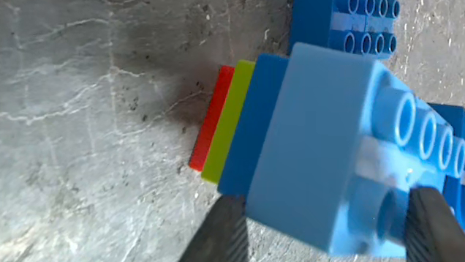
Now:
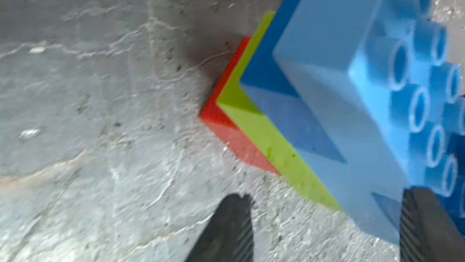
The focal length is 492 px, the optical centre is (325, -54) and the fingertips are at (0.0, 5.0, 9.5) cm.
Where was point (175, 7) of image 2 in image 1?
[140, 52]
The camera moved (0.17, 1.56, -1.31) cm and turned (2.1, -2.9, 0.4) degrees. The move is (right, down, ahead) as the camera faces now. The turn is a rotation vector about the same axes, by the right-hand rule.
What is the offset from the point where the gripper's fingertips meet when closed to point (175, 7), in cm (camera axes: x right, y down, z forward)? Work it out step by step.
Match in image 1: (140, 52)
Lens distortion: small
Without the rotation = (140, 52) rotated by (-2.1, 2.9, -0.4) degrees = (167, 70)
Disparity in y = 70 − 7 = 63 px
Pixels from centre = 70 − (-54) = 124 px
Depth = (focal length × move down − pixels from centre × move ahead) ÷ disparity = (492 × 1.56 − 124 × (-1.31)) ÷ 63 = (767.52 − (-162.44)) ÷ 63 = 929.96 ÷ 63 = 14.8 cm
Right of the camera = (x − centre x) × depth ÷ focal length = (175 − 325) × 14.8 ÷ 492 = -4.5 cm
Down from the camera = (y − centre y) × depth ÷ focal length = (7 − (-54)) × 14.8 ÷ 492 = 1.8 cm
Offset = (right, down, depth) − fingertips = (-4.5, 1.8, 14.8) − (0.0, 5.0, 9.5) = (-4.5, -3.2, 5.3) cm
If I closed now, would that point be between the fingertips? no
